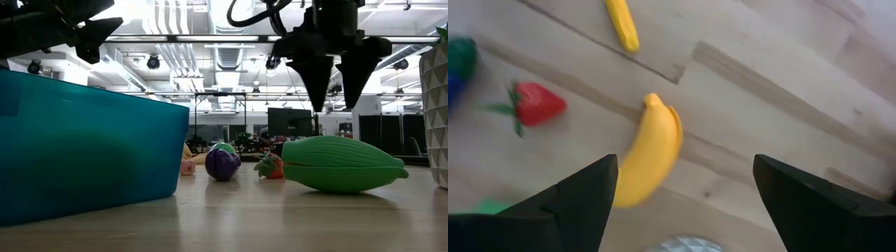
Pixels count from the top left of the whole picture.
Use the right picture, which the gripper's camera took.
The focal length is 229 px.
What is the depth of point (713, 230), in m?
0.229
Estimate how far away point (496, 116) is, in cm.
17.9
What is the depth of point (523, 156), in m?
0.188
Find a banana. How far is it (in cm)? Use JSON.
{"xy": [649, 151], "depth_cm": 17.7}
